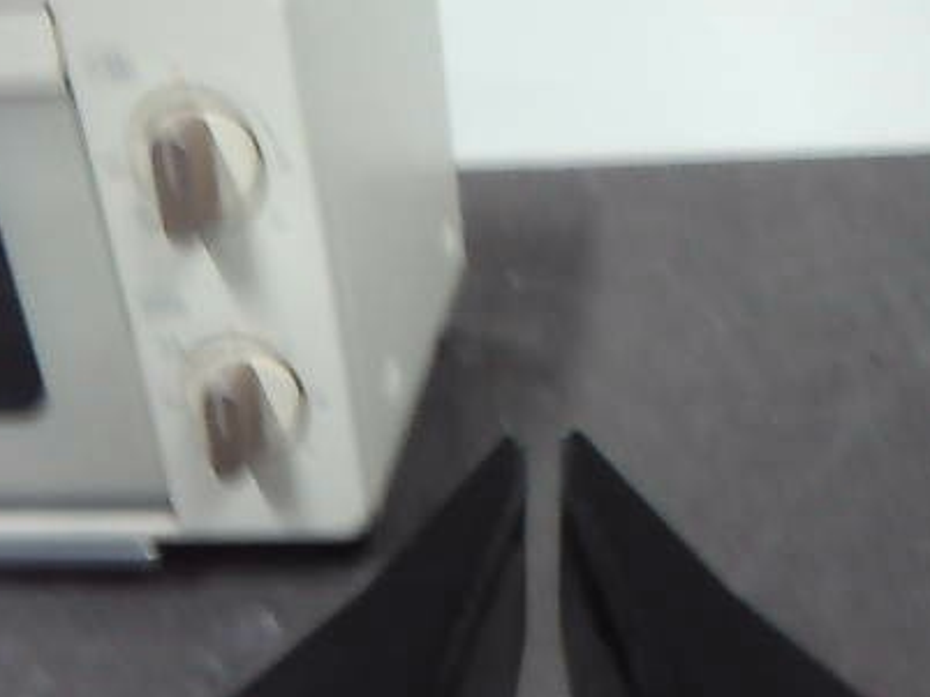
the cream toaster oven at column 119, row 218 left/right from fingers (centimeters): 12.0 left
forward reach from the fingertips to the cream toaster oven at column 119, row 218 (centimeters): 17.4
